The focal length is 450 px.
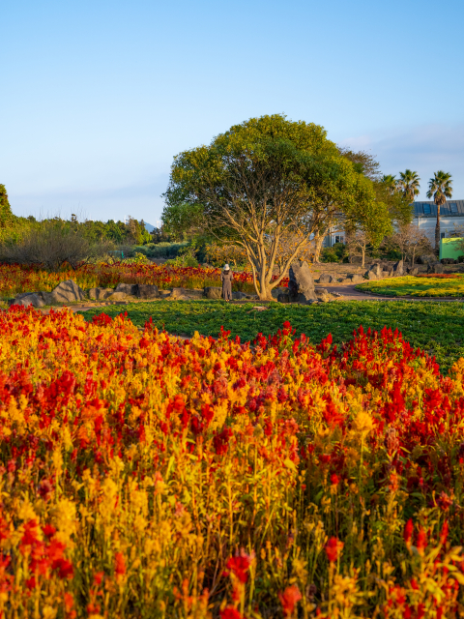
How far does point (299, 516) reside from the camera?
2.45 meters

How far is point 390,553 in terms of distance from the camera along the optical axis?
2.26 metres

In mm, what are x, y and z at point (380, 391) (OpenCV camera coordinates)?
(1420, 782, 4348)

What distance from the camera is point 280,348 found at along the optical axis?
6.98 metres

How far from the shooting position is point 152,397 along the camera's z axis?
3373mm

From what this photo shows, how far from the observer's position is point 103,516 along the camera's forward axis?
1.96 metres

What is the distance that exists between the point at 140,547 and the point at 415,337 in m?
7.49

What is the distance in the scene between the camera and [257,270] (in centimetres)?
1784

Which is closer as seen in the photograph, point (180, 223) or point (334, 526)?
point (334, 526)

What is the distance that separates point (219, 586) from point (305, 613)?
789 millimetres

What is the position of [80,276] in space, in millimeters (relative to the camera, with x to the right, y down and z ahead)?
(-6583, -1451, 19766)

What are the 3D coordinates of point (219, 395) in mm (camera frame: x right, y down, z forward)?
(-91, 646, 3428)

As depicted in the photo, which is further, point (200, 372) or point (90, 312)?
point (90, 312)

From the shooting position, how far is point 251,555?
5.41ft

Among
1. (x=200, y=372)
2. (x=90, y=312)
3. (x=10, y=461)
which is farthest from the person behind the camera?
(x=90, y=312)

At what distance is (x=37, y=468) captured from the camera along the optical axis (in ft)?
8.37

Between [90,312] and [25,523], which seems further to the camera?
[90,312]

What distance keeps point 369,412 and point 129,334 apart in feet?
14.7

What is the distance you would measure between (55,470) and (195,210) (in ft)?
48.2

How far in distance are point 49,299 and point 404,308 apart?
11948 millimetres

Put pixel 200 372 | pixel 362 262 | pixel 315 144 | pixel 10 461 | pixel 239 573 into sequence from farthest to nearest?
pixel 362 262, pixel 315 144, pixel 200 372, pixel 10 461, pixel 239 573

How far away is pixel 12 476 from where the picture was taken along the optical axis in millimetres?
2121

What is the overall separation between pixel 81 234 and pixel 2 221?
32.9 ft
